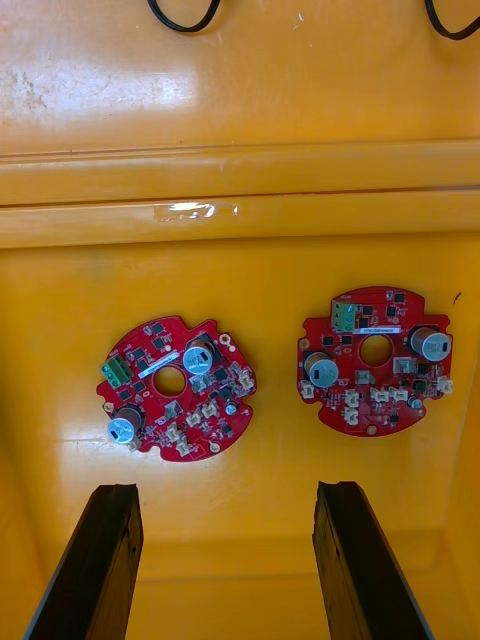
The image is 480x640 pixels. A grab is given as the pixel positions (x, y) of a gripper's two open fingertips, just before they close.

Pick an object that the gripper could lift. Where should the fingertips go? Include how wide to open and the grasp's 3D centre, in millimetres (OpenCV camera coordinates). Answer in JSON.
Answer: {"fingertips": [[178, 313], [256, 429]], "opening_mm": 90, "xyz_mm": [-6, 38, 233]}

